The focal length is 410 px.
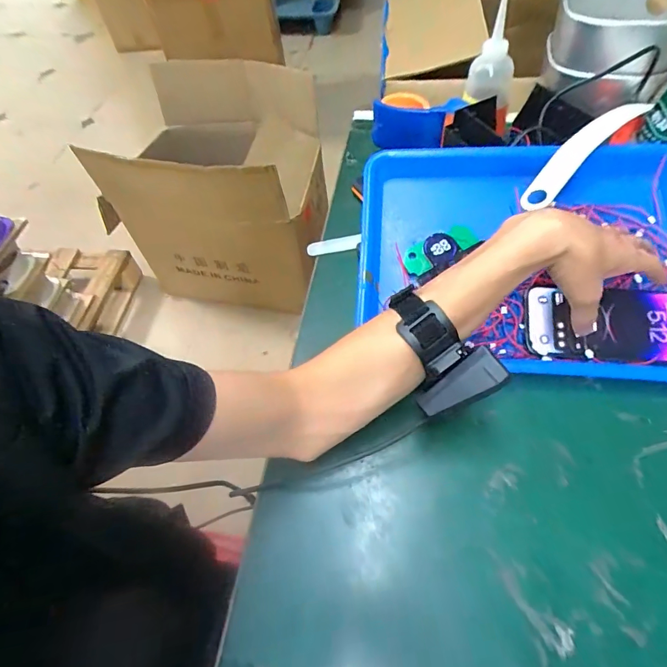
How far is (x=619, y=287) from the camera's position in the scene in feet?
1.33

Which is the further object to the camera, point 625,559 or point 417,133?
point 417,133

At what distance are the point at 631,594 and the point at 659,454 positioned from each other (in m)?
0.12

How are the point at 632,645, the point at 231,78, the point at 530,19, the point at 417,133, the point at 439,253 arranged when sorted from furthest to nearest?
1. the point at 231,78
2. the point at 530,19
3. the point at 417,133
4. the point at 439,253
5. the point at 632,645

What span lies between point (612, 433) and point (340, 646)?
0.921ft

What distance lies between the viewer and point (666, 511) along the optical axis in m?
0.32

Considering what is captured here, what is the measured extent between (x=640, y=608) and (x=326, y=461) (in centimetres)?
24.6

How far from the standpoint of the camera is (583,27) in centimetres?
45.8

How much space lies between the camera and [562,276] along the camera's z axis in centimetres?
32.2

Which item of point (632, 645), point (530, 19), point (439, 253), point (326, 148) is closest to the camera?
point (632, 645)

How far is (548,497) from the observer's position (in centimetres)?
33.3

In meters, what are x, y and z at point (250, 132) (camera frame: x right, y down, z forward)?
(-0.251, -0.609, 1.254)

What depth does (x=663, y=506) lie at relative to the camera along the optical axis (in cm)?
32.6

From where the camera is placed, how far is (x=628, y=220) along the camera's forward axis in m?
0.43

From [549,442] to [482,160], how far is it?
300 mm

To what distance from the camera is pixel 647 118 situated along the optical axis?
441mm

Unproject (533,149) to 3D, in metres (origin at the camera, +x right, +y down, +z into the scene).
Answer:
(0.211, -0.194, 0.437)

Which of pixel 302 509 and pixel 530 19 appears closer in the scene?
pixel 302 509

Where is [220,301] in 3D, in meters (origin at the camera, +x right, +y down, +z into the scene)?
(-0.379, -0.108, 1.388)

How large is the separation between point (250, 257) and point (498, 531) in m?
0.95

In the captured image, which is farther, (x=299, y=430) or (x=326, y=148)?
(x=326, y=148)

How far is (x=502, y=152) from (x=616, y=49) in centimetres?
17.9

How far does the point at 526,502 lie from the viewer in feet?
1.09
